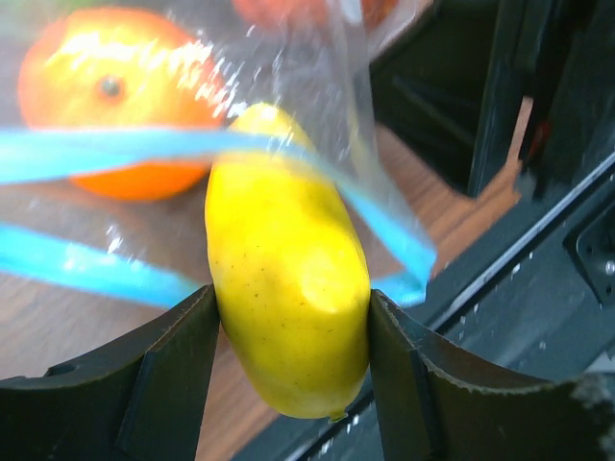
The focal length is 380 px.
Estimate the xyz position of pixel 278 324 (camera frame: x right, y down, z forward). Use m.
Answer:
(-0.011, 0.028, 0.118)

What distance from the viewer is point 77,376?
6.3 centimetres

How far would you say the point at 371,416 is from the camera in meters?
0.243

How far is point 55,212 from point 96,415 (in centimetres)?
15.7

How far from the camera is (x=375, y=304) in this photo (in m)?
0.123

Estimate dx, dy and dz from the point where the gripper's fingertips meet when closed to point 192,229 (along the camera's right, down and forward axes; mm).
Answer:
(-56, -27, 51)

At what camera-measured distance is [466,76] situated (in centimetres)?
11.9

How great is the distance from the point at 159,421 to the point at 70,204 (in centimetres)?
14.1

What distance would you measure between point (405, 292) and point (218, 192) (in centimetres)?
15.1

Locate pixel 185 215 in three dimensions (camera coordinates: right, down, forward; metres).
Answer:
(-0.068, -0.010, 0.198)

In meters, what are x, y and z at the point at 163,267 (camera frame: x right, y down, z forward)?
(-0.079, 0.018, 0.197)

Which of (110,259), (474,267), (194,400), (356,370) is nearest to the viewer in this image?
(194,400)

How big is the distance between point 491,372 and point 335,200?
3.33 inches

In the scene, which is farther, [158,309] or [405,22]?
[405,22]

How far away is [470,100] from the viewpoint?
0.123 metres

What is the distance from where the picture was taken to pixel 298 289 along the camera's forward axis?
0.115m

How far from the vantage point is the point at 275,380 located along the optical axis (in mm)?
125

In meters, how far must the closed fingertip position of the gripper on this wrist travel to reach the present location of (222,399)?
0.107

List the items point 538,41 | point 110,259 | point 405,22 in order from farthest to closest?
point 405,22
point 110,259
point 538,41

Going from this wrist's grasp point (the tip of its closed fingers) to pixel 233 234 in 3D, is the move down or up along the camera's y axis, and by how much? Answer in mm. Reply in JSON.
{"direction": "up", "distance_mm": 24}

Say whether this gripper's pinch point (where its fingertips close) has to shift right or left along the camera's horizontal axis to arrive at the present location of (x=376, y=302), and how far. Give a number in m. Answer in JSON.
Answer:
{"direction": "right", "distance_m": 0.029}

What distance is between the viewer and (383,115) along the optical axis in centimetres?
16.3

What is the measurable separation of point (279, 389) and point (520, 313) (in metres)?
0.221

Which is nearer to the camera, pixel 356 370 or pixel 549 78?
pixel 549 78

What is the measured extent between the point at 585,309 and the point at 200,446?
0.977 feet

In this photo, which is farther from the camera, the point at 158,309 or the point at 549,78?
the point at 158,309

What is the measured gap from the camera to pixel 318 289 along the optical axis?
0.380 feet
